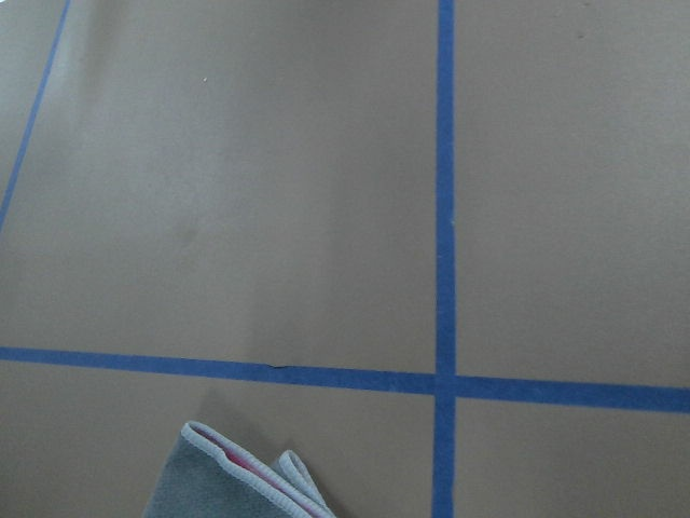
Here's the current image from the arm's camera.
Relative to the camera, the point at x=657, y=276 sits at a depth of 219mm.
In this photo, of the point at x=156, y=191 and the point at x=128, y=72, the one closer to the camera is the point at x=156, y=191.
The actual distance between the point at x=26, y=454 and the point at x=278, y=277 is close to 221mm.
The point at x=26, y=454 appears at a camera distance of 341mm.
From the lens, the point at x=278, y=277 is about 300mm away.
